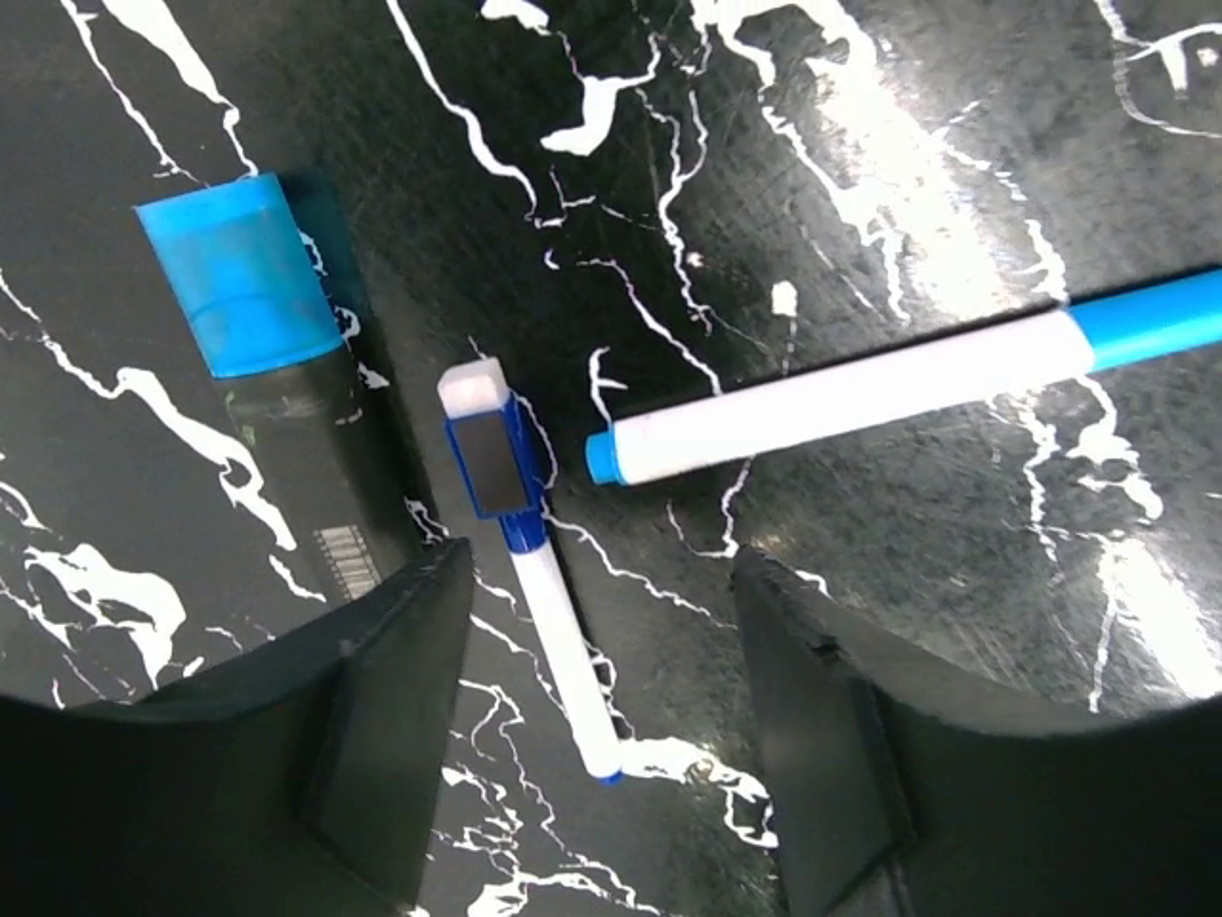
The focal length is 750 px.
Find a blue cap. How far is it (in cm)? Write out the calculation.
Pixel: (226, 239)
Opposite edges: (205, 190), (277, 367)
Size in the image = √((277 − 205)² + (367 − 190)²) = 191 px
True size ≈ 3.2 cm
Depth = focal length × true size / size in the image = 750 × 3.2 / 191 = 12.6 cm
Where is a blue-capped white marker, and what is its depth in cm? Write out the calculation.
Pixel: (1020, 354)
Opposite edges: (900, 350), (915, 413)
Size in the image = √((915 − 900)² + (413 − 350)²) = 65 px
True size ≈ 1.2 cm
Depth = focal length × true size / size in the image = 750 × 1.2 / 65 = 13.8 cm
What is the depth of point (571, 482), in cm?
16.1
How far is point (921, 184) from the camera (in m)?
0.130
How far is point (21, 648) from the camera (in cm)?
19.5
